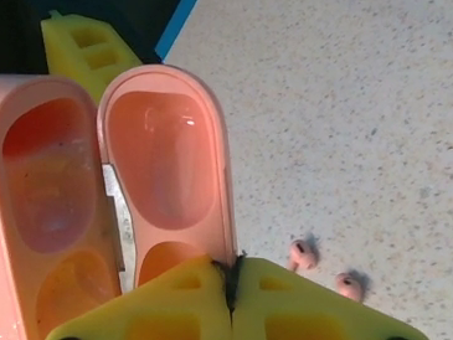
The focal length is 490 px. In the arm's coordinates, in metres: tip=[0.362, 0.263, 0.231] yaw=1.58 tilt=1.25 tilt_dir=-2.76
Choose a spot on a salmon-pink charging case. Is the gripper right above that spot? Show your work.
Salmon-pink charging case: at (21, 145)
Spot straight below the gripper: (233, 284)
Gap right in the picture ≈ -0.004 m
Gap up in the picture ≈ 0.016 m
Picture right, in the arm's axes = (cos(yaw), sin(yaw)) = (cos(1.58), sin(1.58)) = (-0.009, 1.000)
Picture up, in the arm's axes = (-sin(yaw), cos(yaw)) = (-1.000, -0.009)
Move = gap right · picture right + gap up · picture up = -0.004 · (-0.009, 1.000) + 0.016 · (-1.000, -0.009) = (-0.016, -0.004) m
Target = tip + move = (0.362, 0.263) + (-0.016, -0.004) = (0.346, 0.259) m
Distance to move = √((-0.016)² + (-0.004)²) = 0.016 m
Lined up (within 0.02 m)? 0.016 < 0.02, so yes
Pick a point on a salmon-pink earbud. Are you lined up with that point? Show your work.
Salmon-pink earbud: at (303, 257)
Spot straight below the gripper: (233, 284)
Gap right in the picture ≈ -0.159 m, after correcting for the viewing angle (in raw pixels, the point is right of the landing spot)
Gap up in the picture ≈ 0.091 m
Picture right, in the arm's axes = (cos(yaw), sin(yaw)) = (cos(1.58), sin(1.58)) = (-0.009, 1.000)
Picture up, in the arm's axes = (-sin(yaw), cos(yaw)) = (-1.000, -0.009)
Move = gap right · picture right + gap up · picture up = -0.159 · (-0.009, 1.000) + 0.091 · (-1.000, -0.009) = (-0.090, -0.160) m
Target = tip + move = (0.362, 0.263) + (-0.090, -0.160) = (0.272, 0.103) m
Distance to move = √((-0.090)² + (-0.160)²) = 0.184 m
Lined up (within 0.02 m)? 0.184 ≥ 0.02, so no
